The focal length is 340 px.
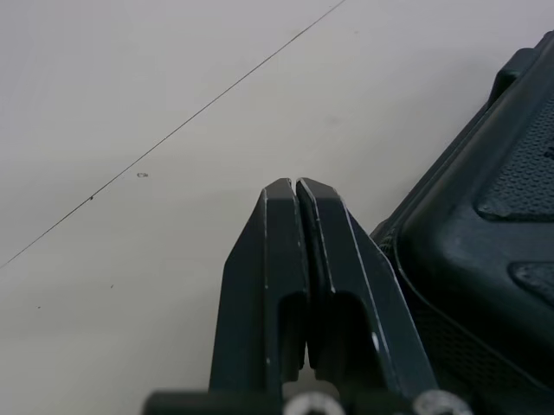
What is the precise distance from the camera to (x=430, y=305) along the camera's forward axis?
7.1 centimetres

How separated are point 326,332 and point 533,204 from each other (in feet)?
0.187

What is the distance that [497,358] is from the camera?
6.5 centimetres

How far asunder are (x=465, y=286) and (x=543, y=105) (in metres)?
0.078

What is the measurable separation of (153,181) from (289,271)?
0.337ft

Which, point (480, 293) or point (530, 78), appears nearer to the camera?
point (480, 293)

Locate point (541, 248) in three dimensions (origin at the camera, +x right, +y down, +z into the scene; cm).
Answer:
(5.4, 0.9, 6.8)

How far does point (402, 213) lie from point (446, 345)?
0.034 m

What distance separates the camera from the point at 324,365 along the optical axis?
0.211 ft

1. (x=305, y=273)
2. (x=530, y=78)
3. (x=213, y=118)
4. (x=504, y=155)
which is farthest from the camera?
(x=213, y=118)

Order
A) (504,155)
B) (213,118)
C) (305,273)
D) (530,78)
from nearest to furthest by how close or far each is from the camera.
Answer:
(305,273), (504,155), (530,78), (213,118)

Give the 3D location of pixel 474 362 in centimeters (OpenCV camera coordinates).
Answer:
(4.1, 3.2, 6.8)

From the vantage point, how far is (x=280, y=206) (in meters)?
0.073

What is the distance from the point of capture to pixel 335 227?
68 mm

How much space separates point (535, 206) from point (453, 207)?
1.8 cm

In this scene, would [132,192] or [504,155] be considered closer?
[504,155]

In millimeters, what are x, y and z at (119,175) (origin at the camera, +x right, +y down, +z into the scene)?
(-67, -13, 147)

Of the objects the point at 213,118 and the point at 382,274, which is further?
the point at 213,118

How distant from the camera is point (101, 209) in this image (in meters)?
0.136

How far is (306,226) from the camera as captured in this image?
2.82 inches

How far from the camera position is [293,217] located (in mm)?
70

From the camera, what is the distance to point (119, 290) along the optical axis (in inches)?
4.44
